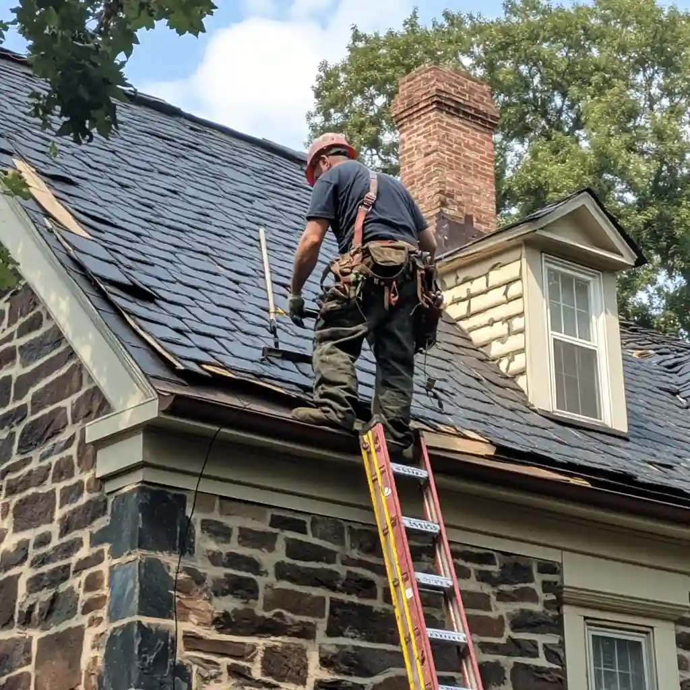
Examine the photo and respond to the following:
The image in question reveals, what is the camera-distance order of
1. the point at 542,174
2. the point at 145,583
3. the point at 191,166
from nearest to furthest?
the point at 145,583 < the point at 191,166 < the point at 542,174

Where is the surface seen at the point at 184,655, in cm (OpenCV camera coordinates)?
(-79, 154, 669)

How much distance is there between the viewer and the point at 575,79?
26.7m

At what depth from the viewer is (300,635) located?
283 inches

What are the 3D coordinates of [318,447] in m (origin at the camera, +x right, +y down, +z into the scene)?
(-0.14, 0.56, 7.33)

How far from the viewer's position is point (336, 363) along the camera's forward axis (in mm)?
7328

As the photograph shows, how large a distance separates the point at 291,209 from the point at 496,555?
4.61 metres

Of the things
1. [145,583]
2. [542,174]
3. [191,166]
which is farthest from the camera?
[542,174]

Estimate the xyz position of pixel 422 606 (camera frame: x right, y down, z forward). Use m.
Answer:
(0.43, 1.45, 7.43)

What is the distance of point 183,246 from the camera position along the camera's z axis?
9375 mm

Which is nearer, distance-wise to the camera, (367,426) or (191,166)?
(367,426)

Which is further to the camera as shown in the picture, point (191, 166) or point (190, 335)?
point (191, 166)

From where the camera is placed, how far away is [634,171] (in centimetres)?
2394

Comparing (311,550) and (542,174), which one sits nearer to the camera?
(311,550)

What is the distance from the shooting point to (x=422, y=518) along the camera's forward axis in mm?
7867

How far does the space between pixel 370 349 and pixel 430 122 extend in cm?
590

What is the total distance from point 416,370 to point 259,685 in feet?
10.7

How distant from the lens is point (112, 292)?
7645mm

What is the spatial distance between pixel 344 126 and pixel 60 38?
805 inches

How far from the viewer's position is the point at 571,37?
88.0 ft

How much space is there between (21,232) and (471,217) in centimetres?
606

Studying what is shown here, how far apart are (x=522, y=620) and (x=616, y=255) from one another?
3.96m

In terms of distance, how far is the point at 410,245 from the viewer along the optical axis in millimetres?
7367
